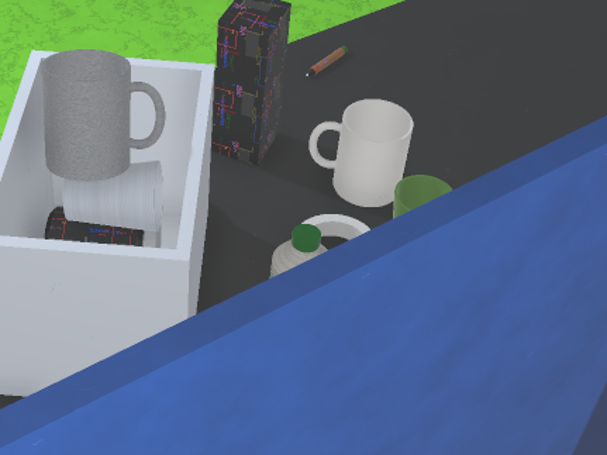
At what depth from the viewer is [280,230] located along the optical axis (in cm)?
130.3

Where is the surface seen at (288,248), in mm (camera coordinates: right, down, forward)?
(-16, 22, 1120)

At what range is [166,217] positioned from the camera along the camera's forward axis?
1.296 meters

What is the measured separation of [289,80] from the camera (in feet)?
5.005

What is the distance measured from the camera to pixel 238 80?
130.6 cm

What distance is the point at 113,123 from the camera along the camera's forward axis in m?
1.069

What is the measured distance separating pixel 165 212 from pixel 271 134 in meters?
0.192

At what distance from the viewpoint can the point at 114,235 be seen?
1.148 metres

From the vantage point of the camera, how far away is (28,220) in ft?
3.754

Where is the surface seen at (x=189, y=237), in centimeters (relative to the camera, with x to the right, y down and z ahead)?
(-10.4, 0.9, 96.8)

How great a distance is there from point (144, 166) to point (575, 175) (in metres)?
0.541

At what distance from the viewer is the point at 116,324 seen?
1008mm

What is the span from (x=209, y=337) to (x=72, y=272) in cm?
43.8

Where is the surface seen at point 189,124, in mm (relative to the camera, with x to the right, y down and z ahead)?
(-129, -116, 1205)

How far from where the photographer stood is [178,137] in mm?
1218
